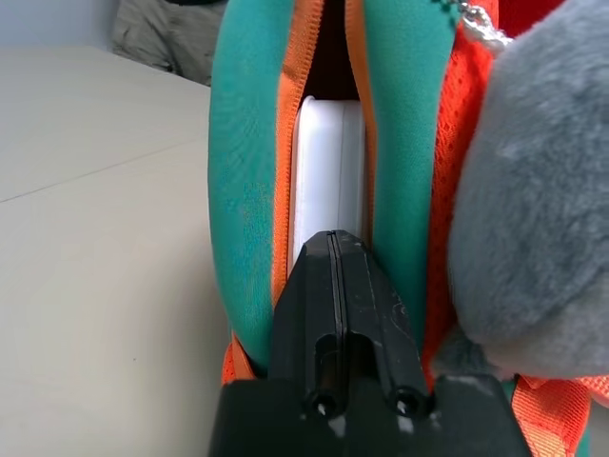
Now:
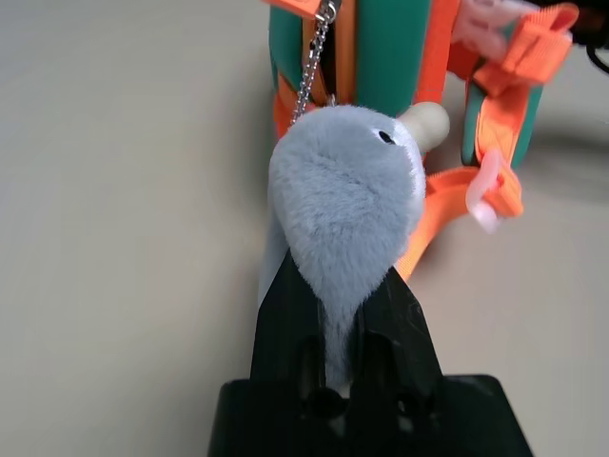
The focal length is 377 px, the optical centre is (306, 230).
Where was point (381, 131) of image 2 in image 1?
moved
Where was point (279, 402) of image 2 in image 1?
on the gripper
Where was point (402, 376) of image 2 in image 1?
on the gripper
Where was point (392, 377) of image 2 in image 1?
on the gripper
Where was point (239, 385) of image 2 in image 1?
on the gripper
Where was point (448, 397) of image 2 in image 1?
on the gripper
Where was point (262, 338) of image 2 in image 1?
on the gripper
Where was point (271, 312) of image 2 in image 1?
on the gripper
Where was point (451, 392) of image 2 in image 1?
on the gripper
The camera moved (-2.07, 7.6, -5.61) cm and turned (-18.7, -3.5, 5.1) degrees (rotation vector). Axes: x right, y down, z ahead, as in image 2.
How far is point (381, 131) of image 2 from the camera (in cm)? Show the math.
Same point in image 1: it moved, so can't triangulate
Depth by eye ~ 10.8 cm
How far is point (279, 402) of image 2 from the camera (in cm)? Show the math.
Same point in image 1: it moves with the camera, so can't triangulate
Depth by eye ~ 6.2 cm
